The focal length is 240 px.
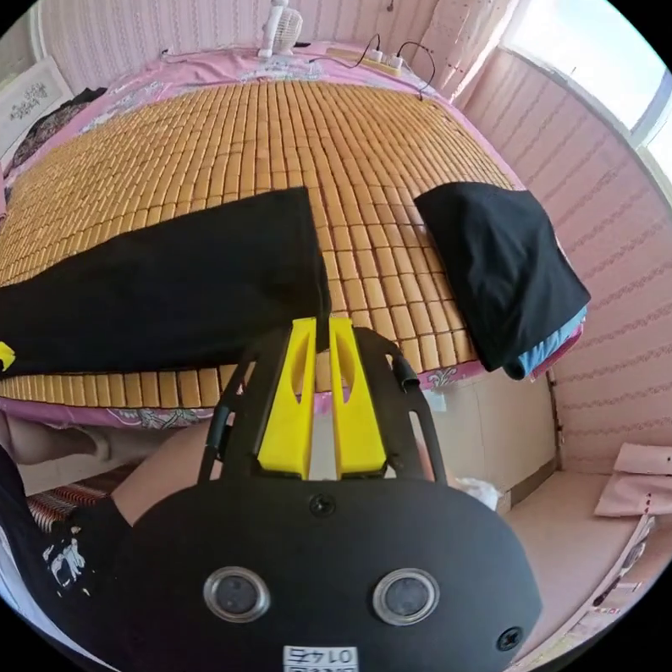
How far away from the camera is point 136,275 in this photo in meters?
0.228

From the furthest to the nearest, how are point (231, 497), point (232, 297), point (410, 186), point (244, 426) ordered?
point (410, 186)
point (232, 297)
point (244, 426)
point (231, 497)

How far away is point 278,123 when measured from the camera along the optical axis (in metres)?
0.363

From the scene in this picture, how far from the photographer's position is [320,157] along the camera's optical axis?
13.48 inches

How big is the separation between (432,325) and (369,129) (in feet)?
1.474

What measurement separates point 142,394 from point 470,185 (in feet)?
1.653

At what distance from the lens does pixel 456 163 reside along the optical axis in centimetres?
41.4

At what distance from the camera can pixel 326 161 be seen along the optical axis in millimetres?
341

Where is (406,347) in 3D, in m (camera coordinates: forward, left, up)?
(0.272, -0.083, -0.014)

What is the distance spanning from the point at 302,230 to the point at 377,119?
42.9 cm

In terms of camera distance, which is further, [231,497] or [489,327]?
[489,327]

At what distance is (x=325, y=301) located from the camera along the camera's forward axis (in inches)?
10.54

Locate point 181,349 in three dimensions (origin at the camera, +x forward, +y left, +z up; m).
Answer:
(0.227, 0.168, -0.017)

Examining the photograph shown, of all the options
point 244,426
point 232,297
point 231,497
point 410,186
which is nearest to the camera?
point 231,497

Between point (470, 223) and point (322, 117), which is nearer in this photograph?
point (470, 223)

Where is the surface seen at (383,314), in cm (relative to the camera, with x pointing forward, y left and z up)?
(27.8, -5.7, 2.5)

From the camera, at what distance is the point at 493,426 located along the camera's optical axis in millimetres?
937

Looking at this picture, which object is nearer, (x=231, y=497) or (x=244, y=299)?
(x=231, y=497)

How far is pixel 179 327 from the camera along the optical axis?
0.751ft

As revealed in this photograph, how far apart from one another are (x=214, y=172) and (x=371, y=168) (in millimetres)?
272

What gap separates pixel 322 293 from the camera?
269mm

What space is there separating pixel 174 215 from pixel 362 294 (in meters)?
0.297

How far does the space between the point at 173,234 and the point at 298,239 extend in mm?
171
